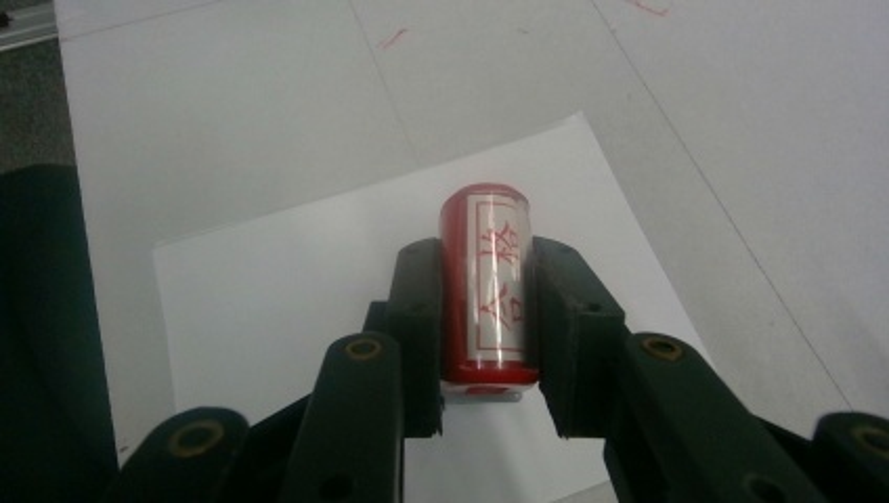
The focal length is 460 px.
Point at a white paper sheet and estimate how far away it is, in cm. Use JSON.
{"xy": [269, 281], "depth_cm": 13.9}
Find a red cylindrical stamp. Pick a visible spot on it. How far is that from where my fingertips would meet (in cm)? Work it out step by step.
Where the fingertips would meet: pixel (479, 277), depth ~ 11.2 cm
Red cylindrical stamp: pixel (489, 353), depth ~ 8.4 cm
Forward = object depth - fingertip depth = 8.4 - 11.2 = -2.8 cm
Right of the fingertips ~ 0.0 cm
Down from the fingertips ~ 1.2 cm
Straight-line distance = sqrt(forward**2 + right**2 + down**2) = sqrt((-2.8)**2 + 0.0**2 + 1.2**2) = 3.0 cm
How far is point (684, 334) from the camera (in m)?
0.14
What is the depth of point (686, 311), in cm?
14.1
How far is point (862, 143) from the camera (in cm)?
16.4
